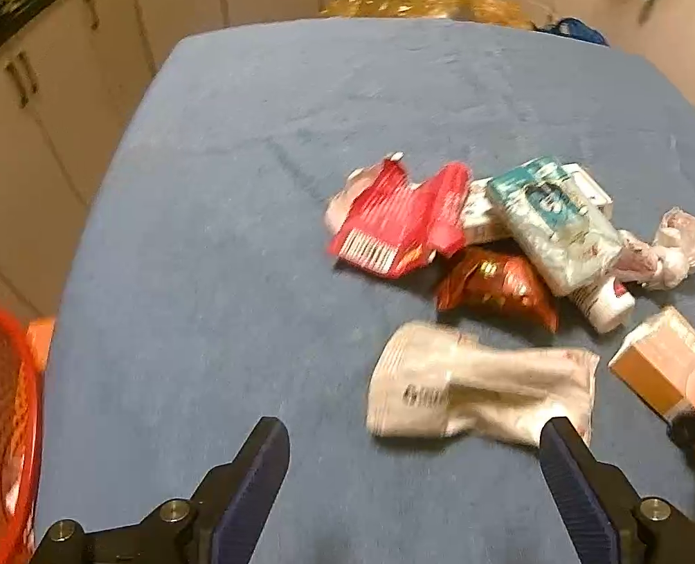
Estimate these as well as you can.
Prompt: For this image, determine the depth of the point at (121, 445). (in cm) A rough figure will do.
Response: 19 cm

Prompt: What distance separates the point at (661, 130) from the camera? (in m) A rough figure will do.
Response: 0.36 m

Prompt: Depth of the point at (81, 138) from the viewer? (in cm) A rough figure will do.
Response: 105 cm

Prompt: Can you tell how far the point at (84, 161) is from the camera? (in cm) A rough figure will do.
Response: 109 cm

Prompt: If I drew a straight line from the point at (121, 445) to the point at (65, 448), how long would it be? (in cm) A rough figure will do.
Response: 4 cm

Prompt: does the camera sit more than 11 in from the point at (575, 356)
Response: no

